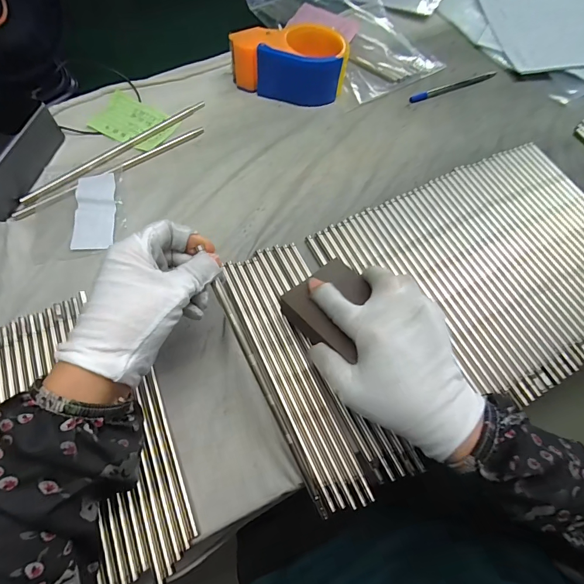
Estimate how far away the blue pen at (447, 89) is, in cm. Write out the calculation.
Edge pixels: (408, 100), (496, 73)
Real size across the line of sight ≈ 12.5 cm
Size in the image = √((496 − 408)² + (100 − 73)²) = 92 px
Focal length ≈ 360 px
Depth = focal length × real size ÷ size in the image = 360 × 12.5 ÷ 92 = 48.9 cm
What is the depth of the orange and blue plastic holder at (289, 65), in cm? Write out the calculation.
Edge pixels: (231, 61), (348, 61)
Real size across the line of sight ≈ 14.7 cm
Size in the image = 348 − 231 = 117 px
Depth = focal length × real size ÷ size in the image = 360 × 14.7 ÷ 117 = 45.2 cm
